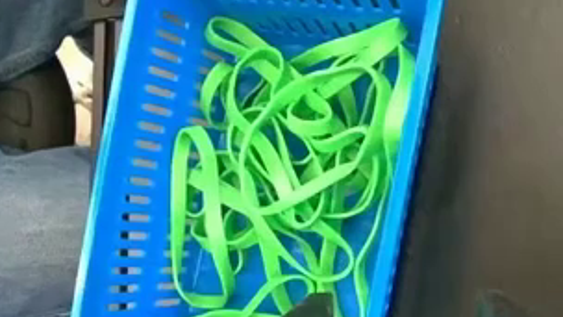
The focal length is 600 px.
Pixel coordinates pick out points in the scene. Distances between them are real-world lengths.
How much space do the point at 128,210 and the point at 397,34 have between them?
0.393ft

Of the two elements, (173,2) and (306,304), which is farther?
(173,2)

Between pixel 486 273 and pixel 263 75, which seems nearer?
pixel 486 273

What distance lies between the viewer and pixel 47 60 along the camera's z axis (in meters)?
0.66

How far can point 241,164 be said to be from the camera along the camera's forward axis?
23.3cm

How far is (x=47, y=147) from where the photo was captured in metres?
0.65

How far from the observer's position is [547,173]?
0.692 feet

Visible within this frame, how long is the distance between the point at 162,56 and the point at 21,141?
458mm

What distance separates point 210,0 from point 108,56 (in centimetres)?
8.2

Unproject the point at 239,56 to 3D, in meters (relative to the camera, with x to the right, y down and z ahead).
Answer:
(-0.016, -0.040, 0.249)

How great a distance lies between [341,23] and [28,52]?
0.46 metres

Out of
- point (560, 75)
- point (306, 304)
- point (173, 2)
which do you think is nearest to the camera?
point (306, 304)

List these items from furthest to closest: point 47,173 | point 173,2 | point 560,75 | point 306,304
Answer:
point 47,173, point 173,2, point 560,75, point 306,304

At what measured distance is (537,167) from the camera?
212 mm

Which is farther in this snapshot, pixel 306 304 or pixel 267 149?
pixel 267 149

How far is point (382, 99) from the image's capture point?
0.20 metres

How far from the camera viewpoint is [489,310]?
0.09 meters

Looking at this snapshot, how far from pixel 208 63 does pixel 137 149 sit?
0.05 meters

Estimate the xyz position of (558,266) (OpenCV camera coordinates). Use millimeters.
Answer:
(100, 38, 205)

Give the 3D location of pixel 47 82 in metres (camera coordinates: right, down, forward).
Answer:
(-0.241, -0.077, 0.656)

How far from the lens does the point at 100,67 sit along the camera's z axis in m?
0.30

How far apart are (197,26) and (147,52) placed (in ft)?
0.09

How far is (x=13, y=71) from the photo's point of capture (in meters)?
0.62
